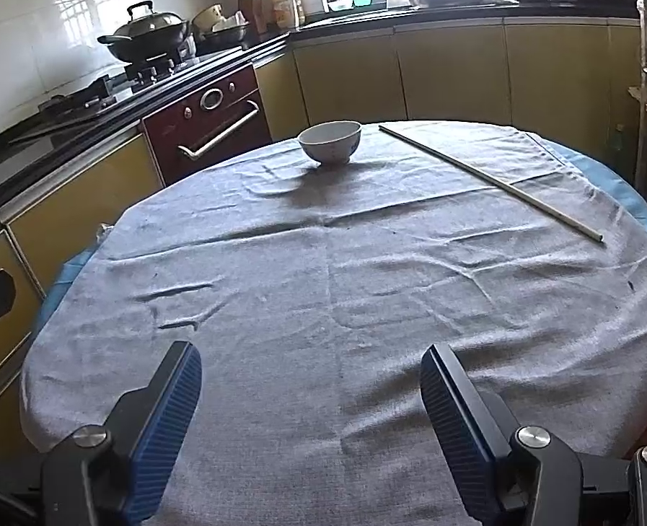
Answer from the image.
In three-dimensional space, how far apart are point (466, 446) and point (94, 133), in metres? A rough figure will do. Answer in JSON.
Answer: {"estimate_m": 0.92}
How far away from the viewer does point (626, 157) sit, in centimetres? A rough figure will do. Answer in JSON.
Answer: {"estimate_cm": 141}
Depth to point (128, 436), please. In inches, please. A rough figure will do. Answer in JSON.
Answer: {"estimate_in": 3}
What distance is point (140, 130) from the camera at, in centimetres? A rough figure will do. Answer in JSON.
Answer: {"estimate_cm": 93}
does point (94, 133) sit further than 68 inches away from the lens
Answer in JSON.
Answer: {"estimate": false}
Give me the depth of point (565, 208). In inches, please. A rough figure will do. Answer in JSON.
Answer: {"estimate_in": 20}
